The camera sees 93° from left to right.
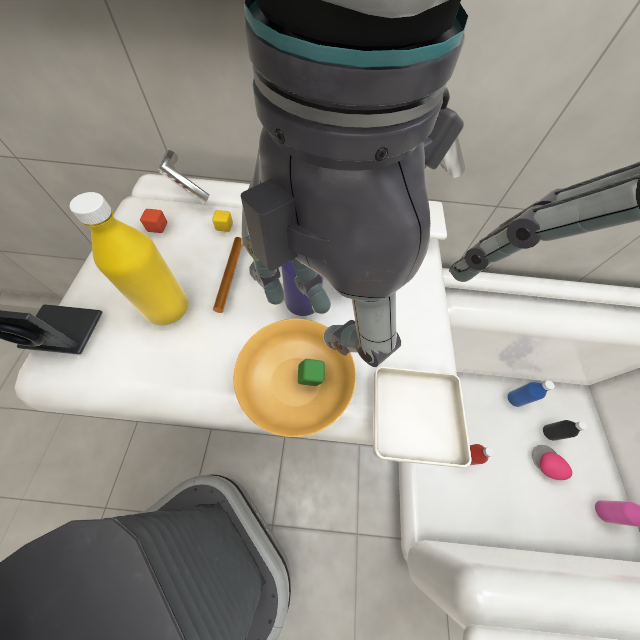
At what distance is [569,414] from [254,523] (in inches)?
49.63

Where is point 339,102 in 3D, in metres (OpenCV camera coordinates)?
(0.005, -0.053, 0.074)

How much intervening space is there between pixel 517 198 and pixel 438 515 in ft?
3.297

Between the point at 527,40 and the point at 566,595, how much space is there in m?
1.056

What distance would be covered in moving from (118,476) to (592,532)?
5.523 feet

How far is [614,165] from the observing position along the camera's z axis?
24.88 inches

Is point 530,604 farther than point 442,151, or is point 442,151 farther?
point 530,604

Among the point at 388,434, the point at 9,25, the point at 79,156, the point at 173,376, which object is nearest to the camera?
the point at 388,434

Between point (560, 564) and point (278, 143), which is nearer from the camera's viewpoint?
point (278, 143)

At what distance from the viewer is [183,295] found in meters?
0.494

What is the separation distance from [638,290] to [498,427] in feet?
2.079

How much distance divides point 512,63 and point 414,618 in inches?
57.71

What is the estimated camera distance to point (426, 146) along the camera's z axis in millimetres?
147

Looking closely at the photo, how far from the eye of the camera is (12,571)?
13.79 inches

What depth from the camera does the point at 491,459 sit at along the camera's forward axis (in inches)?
43.88

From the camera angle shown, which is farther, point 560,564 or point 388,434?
point 560,564

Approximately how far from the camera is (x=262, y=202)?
0.341 feet

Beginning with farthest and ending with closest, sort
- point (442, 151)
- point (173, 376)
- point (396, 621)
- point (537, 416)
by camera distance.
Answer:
point (537, 416), point (396, 621), point (173, 376), point (442, 151)

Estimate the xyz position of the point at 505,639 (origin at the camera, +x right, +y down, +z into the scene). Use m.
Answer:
(0.328, 0.564, 0.530)

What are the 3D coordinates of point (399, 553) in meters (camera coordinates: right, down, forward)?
(0.277, 0.814, 1.046)

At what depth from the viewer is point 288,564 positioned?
96.4 centimetres

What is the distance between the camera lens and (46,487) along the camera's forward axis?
1.090 meters

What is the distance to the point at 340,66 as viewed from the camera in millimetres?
68
